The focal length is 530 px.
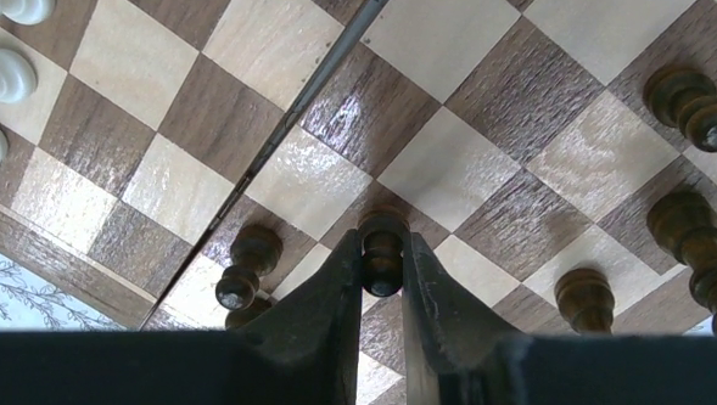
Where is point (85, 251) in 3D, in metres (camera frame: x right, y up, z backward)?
(-0.095, -0.017, -0.190)

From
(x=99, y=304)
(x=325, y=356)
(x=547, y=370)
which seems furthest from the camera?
(x=99, y=304)

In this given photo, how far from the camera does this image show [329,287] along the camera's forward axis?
9.9 centimetres

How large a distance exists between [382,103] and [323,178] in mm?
30

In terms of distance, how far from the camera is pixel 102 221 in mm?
181

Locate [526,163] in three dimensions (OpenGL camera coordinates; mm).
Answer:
(48, 11, -147)

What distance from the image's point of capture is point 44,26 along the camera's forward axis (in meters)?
0.148

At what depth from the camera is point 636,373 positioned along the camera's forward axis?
0.031m

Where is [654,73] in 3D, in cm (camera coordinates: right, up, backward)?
(7.6, 3.3, -12.8)

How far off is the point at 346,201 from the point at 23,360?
0.130 metres

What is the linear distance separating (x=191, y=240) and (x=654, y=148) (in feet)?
0.475

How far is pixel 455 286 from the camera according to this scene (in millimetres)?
100

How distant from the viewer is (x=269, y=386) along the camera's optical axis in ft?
0.143

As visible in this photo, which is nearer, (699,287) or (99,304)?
(699,287)

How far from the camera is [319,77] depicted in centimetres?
14.2

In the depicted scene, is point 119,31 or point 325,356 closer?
point 325,356

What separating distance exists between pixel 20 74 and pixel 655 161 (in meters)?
0.180

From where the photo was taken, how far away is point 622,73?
0.129 metres

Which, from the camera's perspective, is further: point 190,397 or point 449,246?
point 449,246

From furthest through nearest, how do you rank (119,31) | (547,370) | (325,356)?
(119,31)
(325,356)
(547,370)

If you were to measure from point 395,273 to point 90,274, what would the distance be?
12.1 cm

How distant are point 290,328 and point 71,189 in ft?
0.427

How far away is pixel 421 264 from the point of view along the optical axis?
4.38 inches
